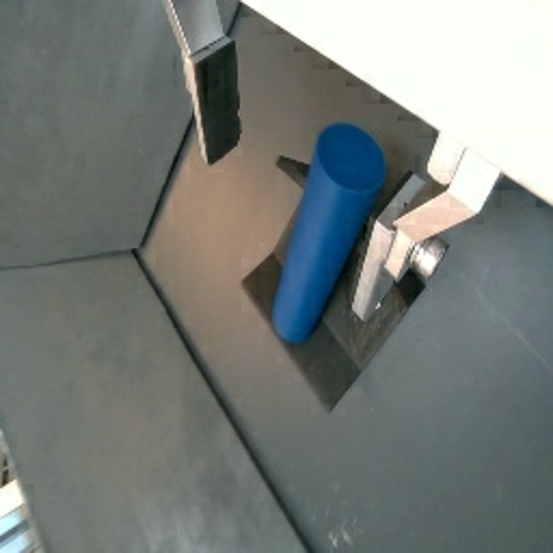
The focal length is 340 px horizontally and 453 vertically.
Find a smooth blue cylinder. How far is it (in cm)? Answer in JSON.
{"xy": [348, 167], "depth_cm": 18.0}
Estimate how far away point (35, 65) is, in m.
0.35
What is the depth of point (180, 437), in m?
0.38
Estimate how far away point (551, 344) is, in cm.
23.0
